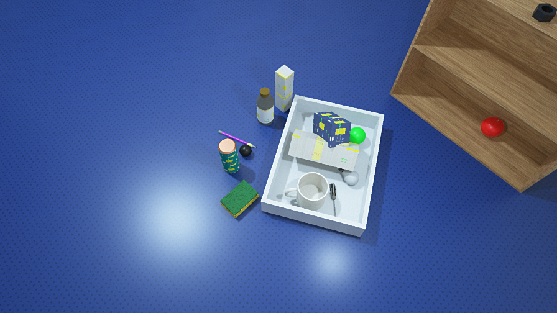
The distance from the camera to the can at <229, 155> is 1.057 m.
From where the picture was taken, the nut at <544, 12> is about 0.809 m away.
Between the spot at pixel <309, 79> and the spot at pixel <298, 213>, the one that comes first in depth is the spot at pixel <298, 213>.
Seen from the camera, the box at <284, 88> lies at a depth of 1.168 m.
From the nut at <544, 12> to the box at <284, 88> it is 0.681 m.
As the crow flies, the bottle at <265, 107> to the can at <229, 155> is 0.212 m.
